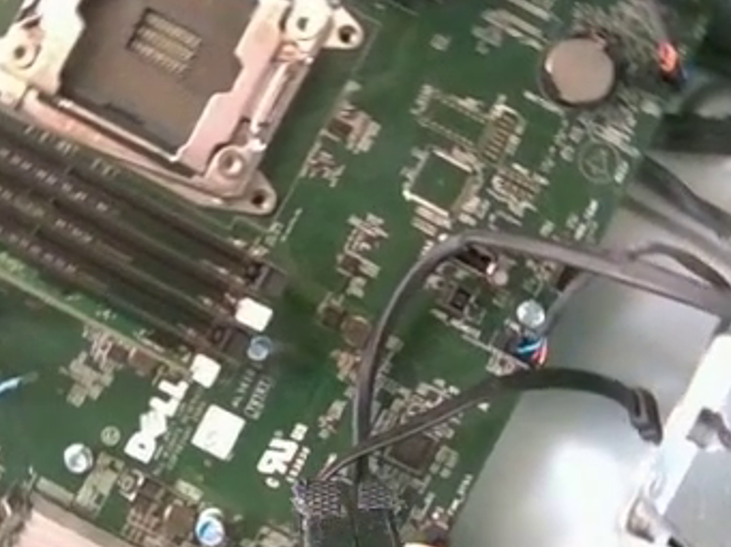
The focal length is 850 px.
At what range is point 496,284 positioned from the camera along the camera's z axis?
0.246m

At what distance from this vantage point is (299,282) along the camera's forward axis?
0.829ft

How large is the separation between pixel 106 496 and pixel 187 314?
60 mm

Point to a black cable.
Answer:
(380, 327)

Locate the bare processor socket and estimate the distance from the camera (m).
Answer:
[157, 50], 0.244 m

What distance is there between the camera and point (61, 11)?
234 mm

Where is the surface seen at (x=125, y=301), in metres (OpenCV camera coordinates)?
(-0.071, 0.008, 0.245)

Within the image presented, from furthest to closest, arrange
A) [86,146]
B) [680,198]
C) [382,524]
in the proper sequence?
1. [680,198]
2. [86,146]
3. [382,524]

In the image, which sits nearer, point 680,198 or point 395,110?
point 395,110

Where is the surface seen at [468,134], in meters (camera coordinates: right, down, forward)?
(0.031, -0.042, 0.255)

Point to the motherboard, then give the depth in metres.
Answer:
(479,149), 0.256 metres

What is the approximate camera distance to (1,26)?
240mm

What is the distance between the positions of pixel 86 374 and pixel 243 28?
0.113 m

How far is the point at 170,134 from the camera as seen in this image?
0.244 metres

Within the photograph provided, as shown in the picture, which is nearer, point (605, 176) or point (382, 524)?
point (382, 524)

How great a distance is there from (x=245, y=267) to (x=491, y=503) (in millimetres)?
110

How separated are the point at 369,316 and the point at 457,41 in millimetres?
87

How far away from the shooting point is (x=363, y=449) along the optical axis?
239 mm

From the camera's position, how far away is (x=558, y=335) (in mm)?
269

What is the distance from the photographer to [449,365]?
0.257m
